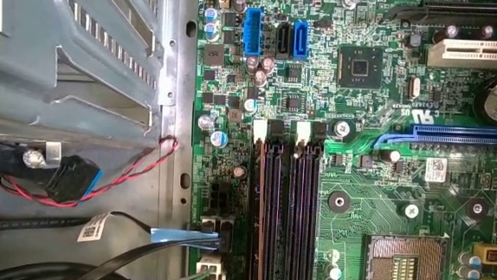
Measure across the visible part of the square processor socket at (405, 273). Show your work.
Real size ≈ 4.1 cm
Opposite edges: (366, 272), (442, 275)
Size in the image = sqrt((442 - 366)^2 + (275 - 272)^2) = 76 px
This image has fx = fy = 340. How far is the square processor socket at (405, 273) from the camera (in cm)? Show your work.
Distance from the camera = focal length * real size / size in the image = 340 * 4.1 / 76 = 18.3 cm
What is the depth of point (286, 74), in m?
0.180
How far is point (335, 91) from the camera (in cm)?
18.0
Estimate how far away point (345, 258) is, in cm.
18.7
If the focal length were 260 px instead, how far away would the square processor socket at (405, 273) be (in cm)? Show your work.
Distance from the camera = focal length * real size / size in the image = 260 * 4.1 / 76 = 14.0 cm
